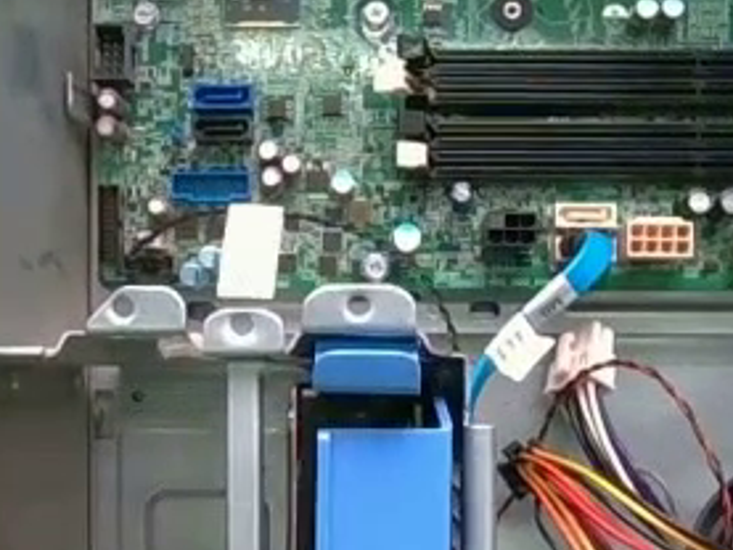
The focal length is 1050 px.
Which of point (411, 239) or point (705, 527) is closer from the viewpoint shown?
point (705, 527)

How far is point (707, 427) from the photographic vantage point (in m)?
0.31

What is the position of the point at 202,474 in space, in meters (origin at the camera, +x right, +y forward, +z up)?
(-0.049, 0.309, -0.060)

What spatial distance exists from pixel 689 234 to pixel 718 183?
20mm

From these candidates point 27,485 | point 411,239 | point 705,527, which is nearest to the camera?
point 27,485

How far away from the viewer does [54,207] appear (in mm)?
270

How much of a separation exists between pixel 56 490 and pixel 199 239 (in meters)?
0.08

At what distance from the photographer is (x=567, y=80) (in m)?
0.30

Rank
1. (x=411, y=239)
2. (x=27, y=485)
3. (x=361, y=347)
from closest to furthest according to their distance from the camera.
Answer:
1. (x=361, y=347)
2. (x=27, y=485)
3. (x=411, y=239)

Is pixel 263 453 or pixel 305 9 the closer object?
pixel 263 453

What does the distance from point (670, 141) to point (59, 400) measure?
182 millimetres

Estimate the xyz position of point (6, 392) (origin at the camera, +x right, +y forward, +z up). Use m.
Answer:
(-0.080, 0.230, -0.026)

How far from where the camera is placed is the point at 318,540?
6.10 inches

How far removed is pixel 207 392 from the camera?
31.1 cm

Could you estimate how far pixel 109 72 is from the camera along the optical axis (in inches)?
11.75

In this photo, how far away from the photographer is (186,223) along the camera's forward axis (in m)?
0.30

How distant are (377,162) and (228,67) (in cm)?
5.0

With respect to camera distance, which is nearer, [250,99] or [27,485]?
[27,485]

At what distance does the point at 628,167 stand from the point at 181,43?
13.1 centimetres

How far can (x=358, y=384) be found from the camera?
0.15m

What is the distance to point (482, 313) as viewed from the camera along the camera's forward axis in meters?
0.31

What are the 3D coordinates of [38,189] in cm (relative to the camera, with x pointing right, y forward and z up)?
(-8.1, 26.0, 2.1)

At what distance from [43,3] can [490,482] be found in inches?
6.79
